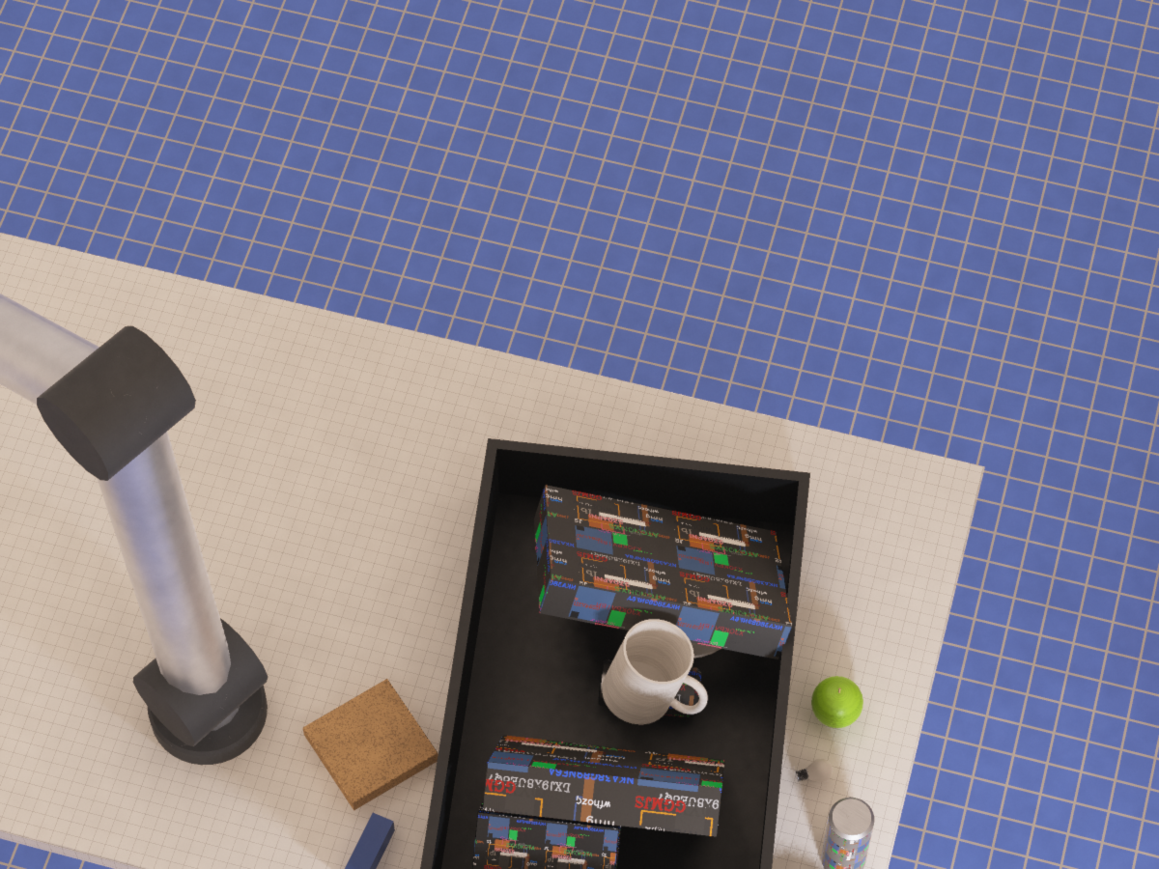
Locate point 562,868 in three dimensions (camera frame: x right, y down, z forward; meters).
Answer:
(-0.020, 0.504, 3.561)

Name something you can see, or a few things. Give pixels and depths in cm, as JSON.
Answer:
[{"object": "bulb", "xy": [815, 771], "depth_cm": 367.7}, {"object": "box", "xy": [605, 785], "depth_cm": 349.5}]

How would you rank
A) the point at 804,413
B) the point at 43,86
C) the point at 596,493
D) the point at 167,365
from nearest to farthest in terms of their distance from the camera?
the point at 167,365
the point at 596,493
the point at 804,413
the point at 43,86

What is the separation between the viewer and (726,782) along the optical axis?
145.41 inches

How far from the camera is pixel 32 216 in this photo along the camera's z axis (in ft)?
15.841

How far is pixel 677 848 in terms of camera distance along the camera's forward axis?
365.2 centimetres

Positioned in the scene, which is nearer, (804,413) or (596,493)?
(596,493)

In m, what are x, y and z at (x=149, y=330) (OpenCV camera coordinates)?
(-0.562, -0.136, 4.008)

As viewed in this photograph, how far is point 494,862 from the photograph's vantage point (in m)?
3.566

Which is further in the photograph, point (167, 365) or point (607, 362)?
point (607, 362)

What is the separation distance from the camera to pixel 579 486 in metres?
3.844

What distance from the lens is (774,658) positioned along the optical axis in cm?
366.5

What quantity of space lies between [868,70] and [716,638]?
1590 mm

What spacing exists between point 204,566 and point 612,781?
0.524 meters

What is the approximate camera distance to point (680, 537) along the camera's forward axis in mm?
3729

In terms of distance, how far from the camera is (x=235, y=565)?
3840mm

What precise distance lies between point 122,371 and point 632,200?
6.158ft

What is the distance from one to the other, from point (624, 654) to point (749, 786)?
0.256 m
